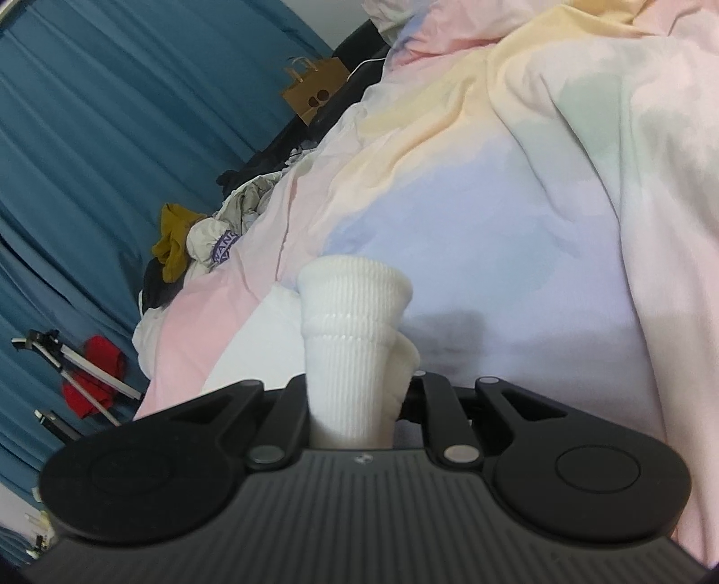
Depth to pixel (103, 312), please. In inches, please. Digits only. Answer: 45.5
Please estimate how far pixel (629, 162) lies from the bedspread at (517, 202). In inches, please. Digits only. Answer: 2.8
Which has the lower depth value, the bedspread at (517, 202) or pixel (637, 170)? Answer: pixel (637, 170)
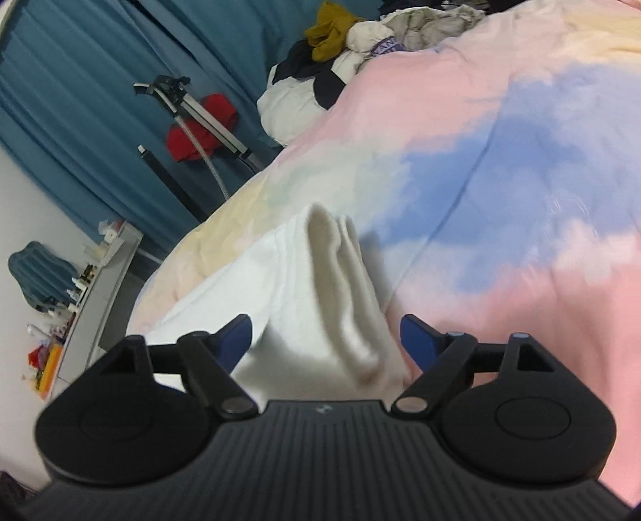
Depth to the duvet at (521, 180), please. In inches, please. Digits only. Answer: 8.7
Please estimate how far the duvet at (521, 180) lies from pixel (141, 117). In inches, please. Digits only. Answer: 69.9
Which has the lower depth value, pixel (138, 286) or pixel (559, 202)? Answer: pixel (559, 202)
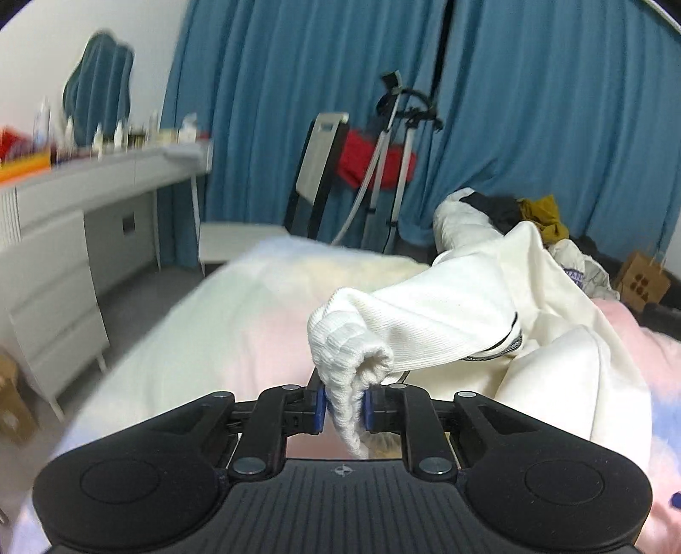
Depth to the chair at (319, 171), please. In inches, please. Digits only. Answer: 46.4
Please estimate how far the chair at (319, 171) lies from the grey dresser at (77, 222). In inches, please. Digits only. Answer: 35.7
Which has the lower depth value, pixel (115, 318) or the grey dresser at (77, 222)? Answer: grey dresser at (77, 222)
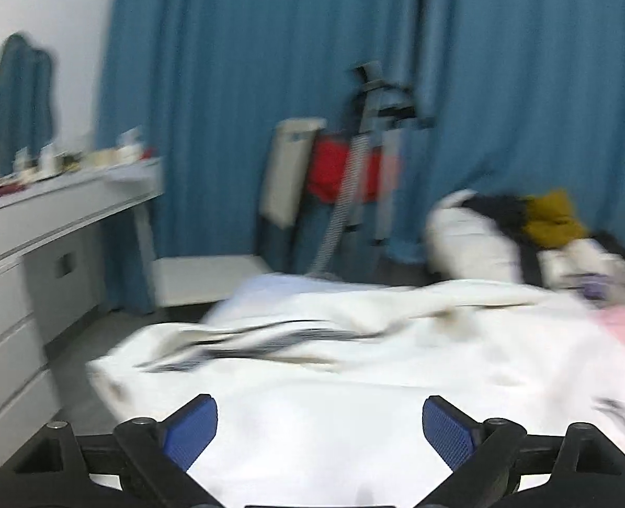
Depth to pixel (48, 98), please. In inches, please. Digits only. Answer: 48.4
Please estimate how far the blue curtain at (265, 74) lies from the tripod at (388, 161). In inches, please. Digits only. Answer: 26.3
Which has the lower depth value, the blue curtain at (265, 74) or the white table at (30, 236)? Answer: white table
